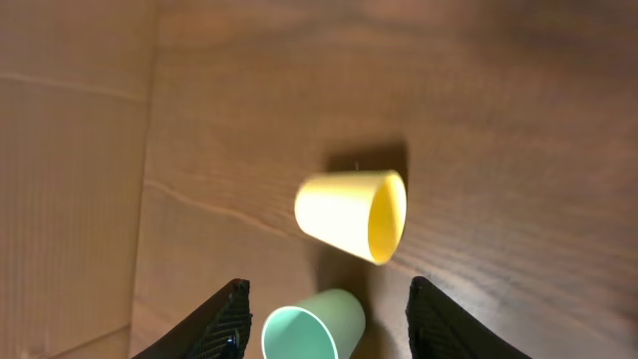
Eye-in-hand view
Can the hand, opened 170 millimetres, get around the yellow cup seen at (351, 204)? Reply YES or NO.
YES.
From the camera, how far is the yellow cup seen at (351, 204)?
Approximately 26.2 centimetres.
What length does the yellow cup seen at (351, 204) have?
Approximately 10.4 centimetres.
